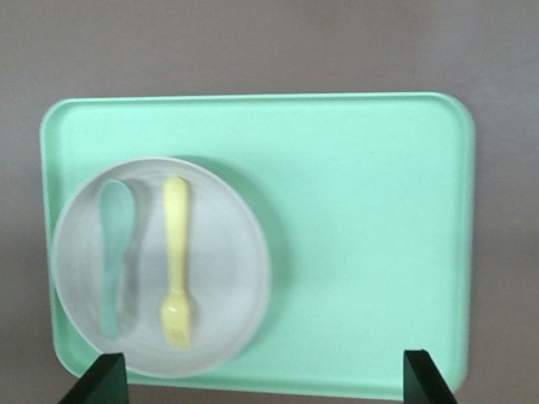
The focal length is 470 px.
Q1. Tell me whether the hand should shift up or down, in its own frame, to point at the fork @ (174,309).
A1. down

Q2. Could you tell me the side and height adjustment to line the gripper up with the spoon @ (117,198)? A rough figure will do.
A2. 6 inches to the left / 1 inch up

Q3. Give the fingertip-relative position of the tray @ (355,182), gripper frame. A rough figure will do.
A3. 2 inches to the right / 1 inch up / 9 inches forward

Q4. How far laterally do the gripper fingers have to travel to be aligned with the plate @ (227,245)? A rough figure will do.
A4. 2 inches to the left

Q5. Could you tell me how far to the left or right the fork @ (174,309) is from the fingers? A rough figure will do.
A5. 4 inches to the left

